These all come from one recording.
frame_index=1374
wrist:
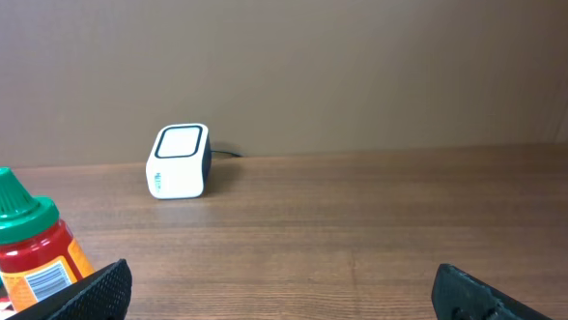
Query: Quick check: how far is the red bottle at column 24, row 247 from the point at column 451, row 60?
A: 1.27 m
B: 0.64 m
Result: B
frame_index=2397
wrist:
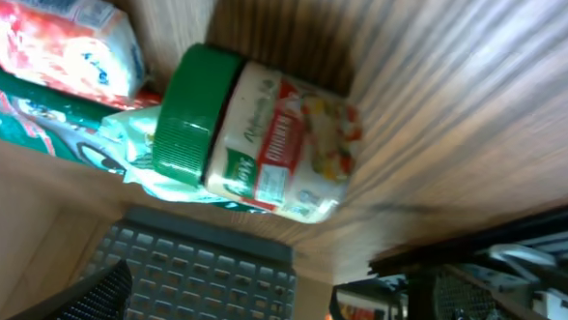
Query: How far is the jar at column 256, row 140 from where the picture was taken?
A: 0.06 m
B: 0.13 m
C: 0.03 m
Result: B
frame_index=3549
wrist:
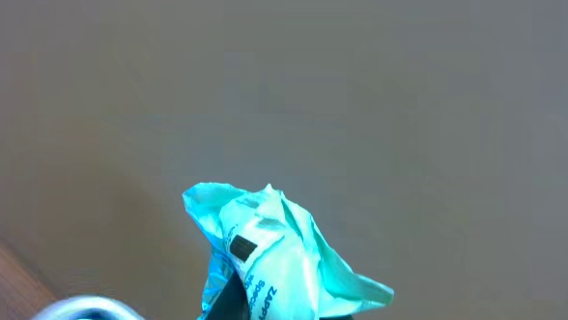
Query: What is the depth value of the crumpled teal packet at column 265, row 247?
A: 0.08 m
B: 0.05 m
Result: A
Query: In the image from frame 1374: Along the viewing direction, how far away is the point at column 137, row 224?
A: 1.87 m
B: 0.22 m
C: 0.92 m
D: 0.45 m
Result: D
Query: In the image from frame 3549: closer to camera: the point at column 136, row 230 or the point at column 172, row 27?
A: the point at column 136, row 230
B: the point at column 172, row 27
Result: B
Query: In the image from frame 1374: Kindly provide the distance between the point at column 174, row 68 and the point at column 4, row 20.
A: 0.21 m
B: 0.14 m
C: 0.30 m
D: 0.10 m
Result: C
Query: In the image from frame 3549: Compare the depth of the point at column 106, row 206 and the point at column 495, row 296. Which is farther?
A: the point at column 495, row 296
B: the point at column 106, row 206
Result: B
